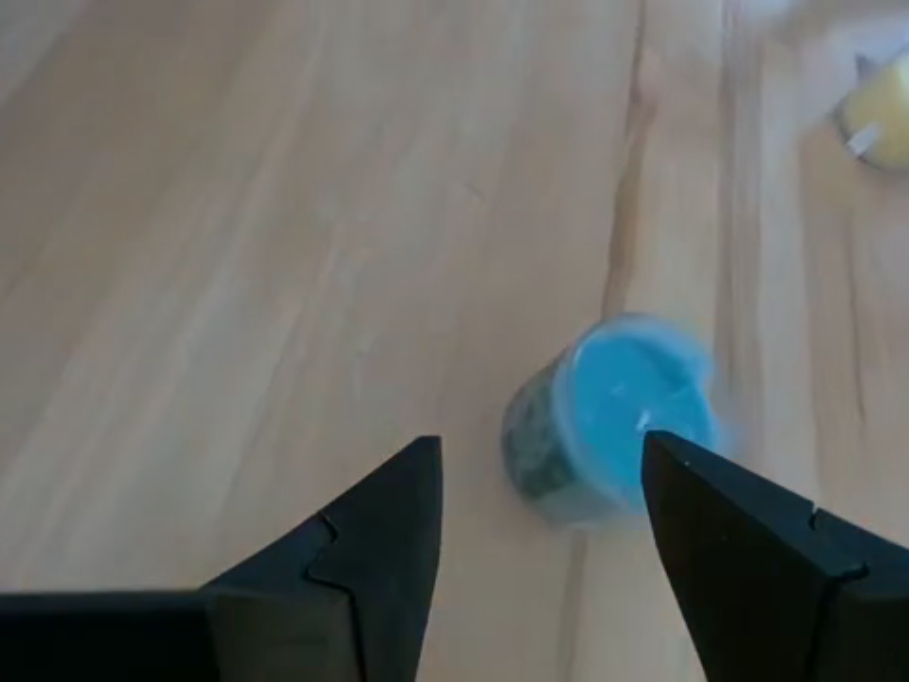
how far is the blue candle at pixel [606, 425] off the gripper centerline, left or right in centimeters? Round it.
Approximately 2 cm to the right.
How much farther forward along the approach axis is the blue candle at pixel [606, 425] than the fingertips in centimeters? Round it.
Looks like 4 cm.
